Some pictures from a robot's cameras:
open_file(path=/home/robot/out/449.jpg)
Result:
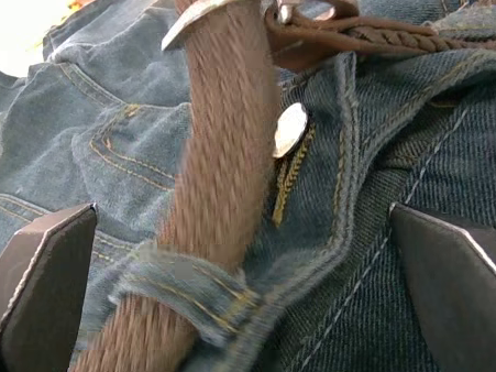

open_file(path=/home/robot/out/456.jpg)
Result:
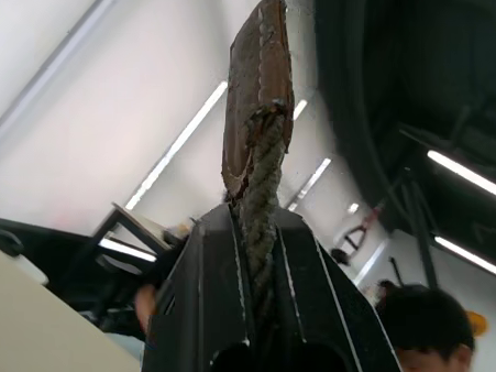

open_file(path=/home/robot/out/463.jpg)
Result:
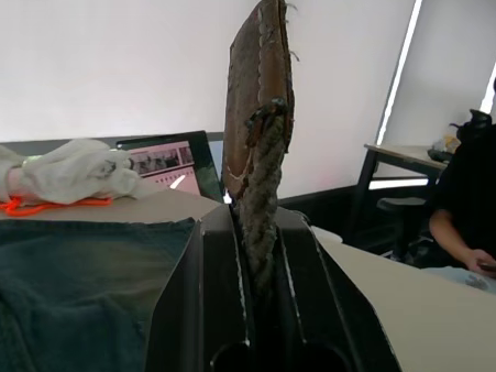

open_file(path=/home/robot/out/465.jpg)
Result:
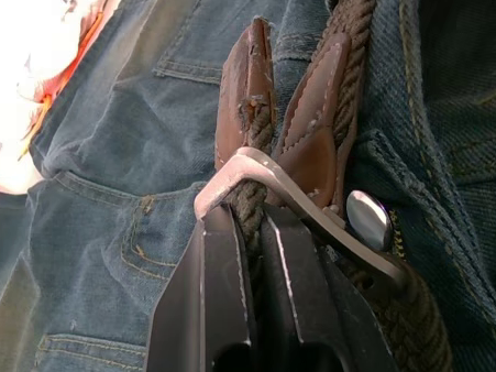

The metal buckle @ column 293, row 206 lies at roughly 0.091 m from the camera.
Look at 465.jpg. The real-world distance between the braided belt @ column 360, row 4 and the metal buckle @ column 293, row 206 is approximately 0.065 m.
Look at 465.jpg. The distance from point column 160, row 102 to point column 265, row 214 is 0.193 m.
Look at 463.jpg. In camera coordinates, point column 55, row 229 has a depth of 0.470 m.
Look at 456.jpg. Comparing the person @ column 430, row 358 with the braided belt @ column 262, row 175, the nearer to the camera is the braided belt.
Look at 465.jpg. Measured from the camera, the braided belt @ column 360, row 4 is 0.120 m away.
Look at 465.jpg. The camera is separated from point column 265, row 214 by 0.088 m.
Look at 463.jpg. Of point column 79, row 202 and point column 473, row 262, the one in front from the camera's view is point column 79, row 202.
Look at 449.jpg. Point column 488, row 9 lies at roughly 0.128 m from the camera.
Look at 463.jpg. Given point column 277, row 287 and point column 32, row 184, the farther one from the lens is point column 32, row 184.
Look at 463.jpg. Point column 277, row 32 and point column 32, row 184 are 0.534 m apart.
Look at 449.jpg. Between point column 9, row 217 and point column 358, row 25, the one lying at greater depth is point column 9, row 217.
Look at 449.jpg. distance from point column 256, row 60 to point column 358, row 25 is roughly 0.032 m
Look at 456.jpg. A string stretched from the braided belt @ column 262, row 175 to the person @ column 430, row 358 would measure 0.947 m.
